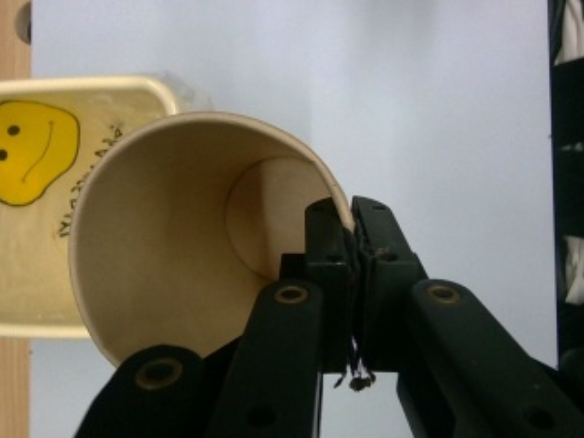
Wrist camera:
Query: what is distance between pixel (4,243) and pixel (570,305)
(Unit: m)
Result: 0.490 m
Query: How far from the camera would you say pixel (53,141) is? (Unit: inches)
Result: 12.4 in
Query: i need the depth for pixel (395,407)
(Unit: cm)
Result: 35.2 cm
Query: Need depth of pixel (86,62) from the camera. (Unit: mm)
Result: 408 mm
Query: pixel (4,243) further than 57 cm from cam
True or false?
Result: False
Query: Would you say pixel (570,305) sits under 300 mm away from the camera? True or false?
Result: False
